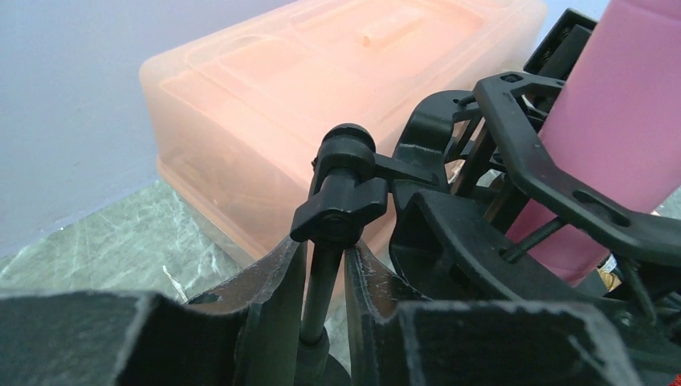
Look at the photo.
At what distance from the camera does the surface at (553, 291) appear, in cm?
8.4

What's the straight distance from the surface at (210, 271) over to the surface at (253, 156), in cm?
21.5

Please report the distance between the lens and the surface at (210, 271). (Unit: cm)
37.7

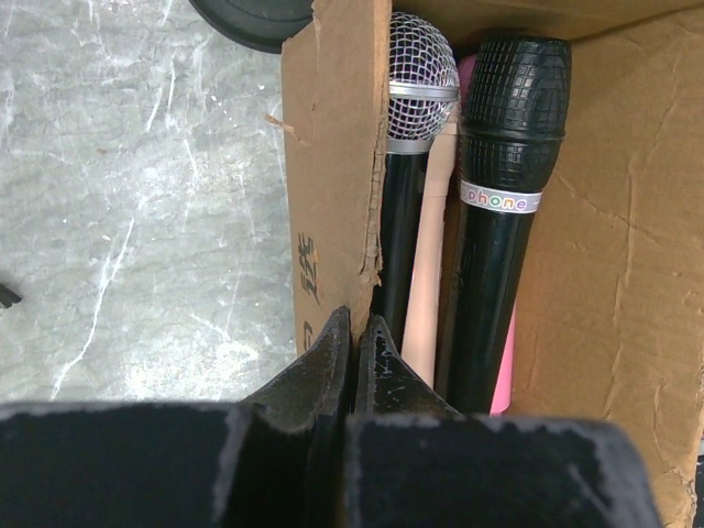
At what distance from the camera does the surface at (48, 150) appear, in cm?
25.8

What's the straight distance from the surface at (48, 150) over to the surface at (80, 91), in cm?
3.5

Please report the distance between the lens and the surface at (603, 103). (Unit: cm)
20.8

